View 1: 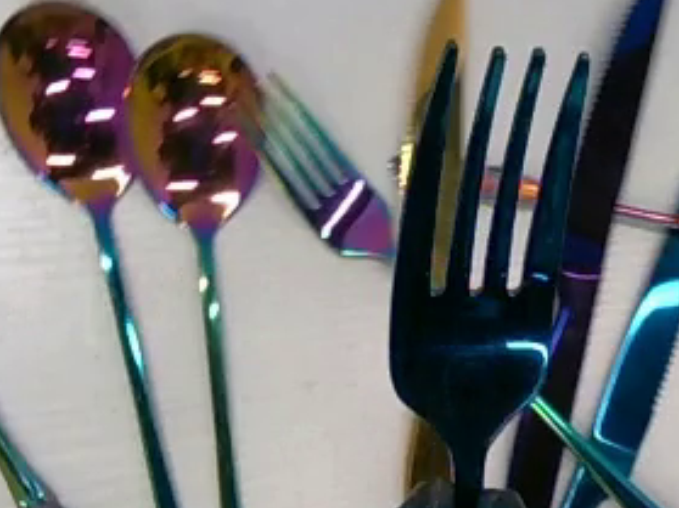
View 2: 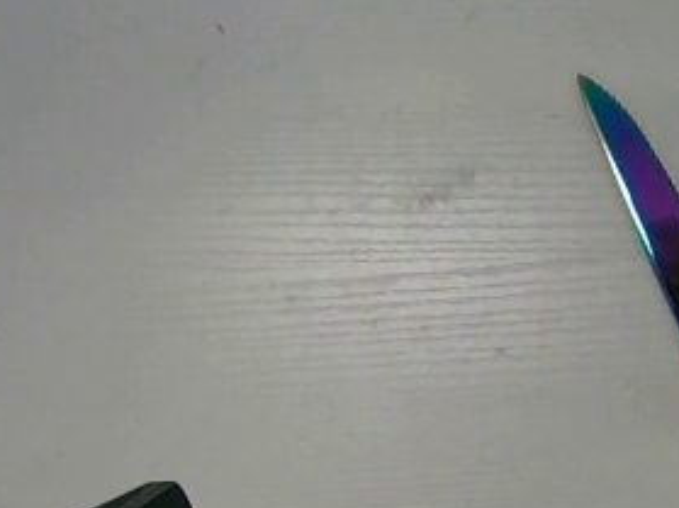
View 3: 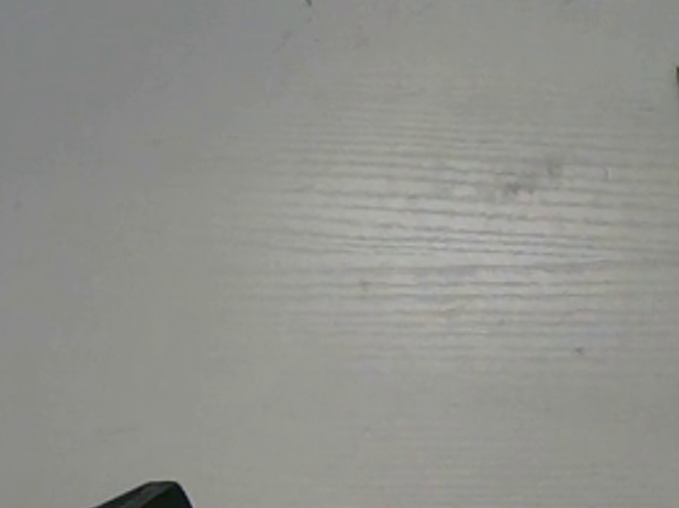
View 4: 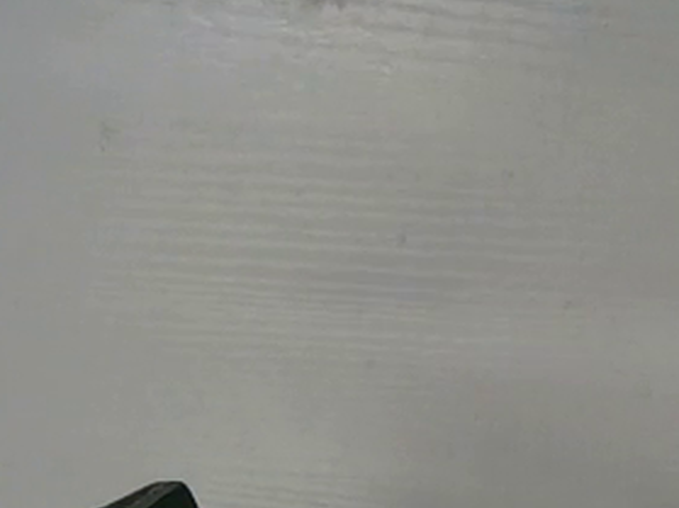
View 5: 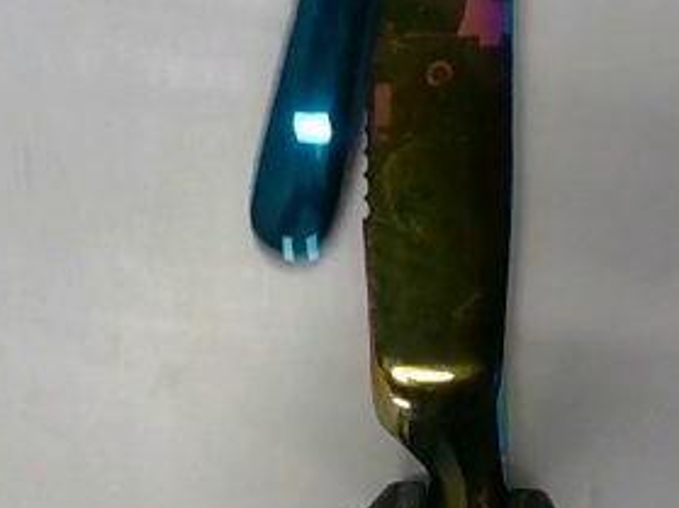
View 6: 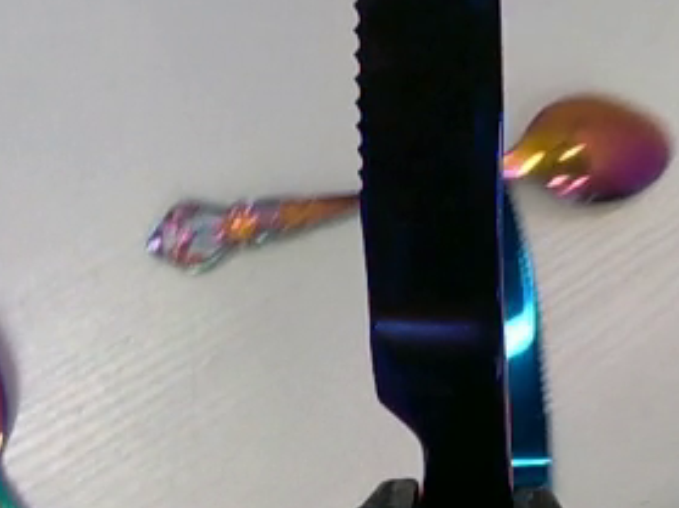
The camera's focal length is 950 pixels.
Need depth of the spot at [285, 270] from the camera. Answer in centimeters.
29.4
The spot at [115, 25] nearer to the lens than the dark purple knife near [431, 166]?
no
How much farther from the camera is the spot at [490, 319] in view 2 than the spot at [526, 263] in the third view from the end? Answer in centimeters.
8.8
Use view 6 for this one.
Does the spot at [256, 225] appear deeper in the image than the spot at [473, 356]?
yes
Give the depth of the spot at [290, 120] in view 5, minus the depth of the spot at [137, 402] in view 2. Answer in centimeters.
-21.6
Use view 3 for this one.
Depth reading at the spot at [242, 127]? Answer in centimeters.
35.5
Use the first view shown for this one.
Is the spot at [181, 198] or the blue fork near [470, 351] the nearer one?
blue fork near [470, 351]
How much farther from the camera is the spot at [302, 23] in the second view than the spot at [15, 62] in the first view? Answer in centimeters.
9.3
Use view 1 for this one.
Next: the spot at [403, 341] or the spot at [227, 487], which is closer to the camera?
spot at [403, 341]
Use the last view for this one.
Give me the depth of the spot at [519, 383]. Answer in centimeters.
28.4
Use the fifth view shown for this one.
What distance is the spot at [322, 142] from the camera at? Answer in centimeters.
12.8
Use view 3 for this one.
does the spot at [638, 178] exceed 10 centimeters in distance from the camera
yes
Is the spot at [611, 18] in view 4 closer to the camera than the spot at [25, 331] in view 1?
yes
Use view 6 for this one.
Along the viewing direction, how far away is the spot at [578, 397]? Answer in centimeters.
28.5
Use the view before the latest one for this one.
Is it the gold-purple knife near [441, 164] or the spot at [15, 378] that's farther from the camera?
spot at [15, 378]
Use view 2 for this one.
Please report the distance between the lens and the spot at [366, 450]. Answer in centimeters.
32.2
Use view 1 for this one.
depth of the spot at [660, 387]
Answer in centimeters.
31.5
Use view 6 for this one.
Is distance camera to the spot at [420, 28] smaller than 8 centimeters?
no
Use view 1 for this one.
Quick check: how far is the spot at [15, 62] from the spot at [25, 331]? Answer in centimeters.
7.4
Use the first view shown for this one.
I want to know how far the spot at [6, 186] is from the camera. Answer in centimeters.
29.5
